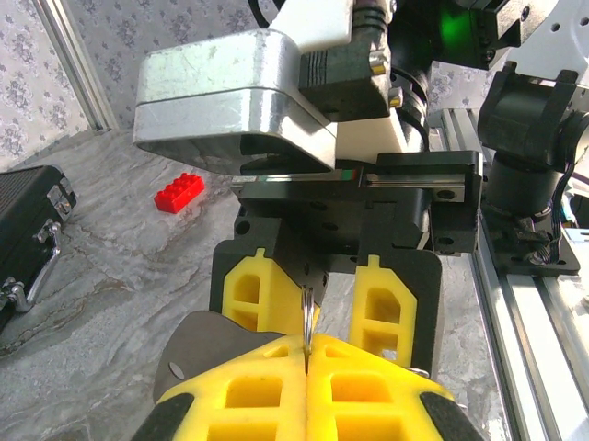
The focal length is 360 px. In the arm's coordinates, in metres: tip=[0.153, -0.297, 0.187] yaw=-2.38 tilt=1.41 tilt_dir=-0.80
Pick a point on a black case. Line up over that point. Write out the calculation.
Black case: pixel (38, 197)
Where the gripper would land: below the image
Offset right in the image ~ -0.310 m
Offset up in the image ~ 0.288 m
Image right, in the arm's axes = (cos(yaw), sin(yaw)) = (cos(-2.38), sin(-2.38)) = (-0.724, -0.690)
Image up, in the arm's axes = (-sin(yaw), cos(yaw)) = (0.690, -0.724)
Move = offset right * image right + offset up * image up = -0.310 * (-0.724, -0.690) + 0.288 * (0.690, -0.724) = (0.423, 0.005) m
Goal = tip + move = (0.153, -0.297) + (0.423, 0.005) = (0.576, -0.292) m
Length of the move = sqrt(0.423**2 + 0.005**2) = 0.423 m
Lined up already (within 0.02 m)? 0.423 >= 0.02, so no
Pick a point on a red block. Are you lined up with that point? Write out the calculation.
Red block: pixel (187, 187)
Where the gripper would land: below the image
Offset right in the image ~ -0.166 m
Offset up in the image ~ 0.357 m
Image right, in the arm's axes = (cos(yaw), sin(yaw)) = (cos(-2.38), sin(-2.38)) = (-0.724, -0.690)
Image up, in the arm's axes = (-sin(yaw), cos(yaw)) = (0.690, -0.724)
Move = offset right * image right + offset up * image up = -0.166 * (-0.724, -0.690) + 0.357 * (0.690, -0.724) = (0.367, -0.144) m
Goal = tip + move = (0.153, -0.297) + (0.367, -0.144) = (0.520, -0.441) m
Length of the move = sqrt(0.367**2 + (-0.144)**2) = 0.394 m
Lined up (within 0.02 m)? 0.394 >= 0.02, so no
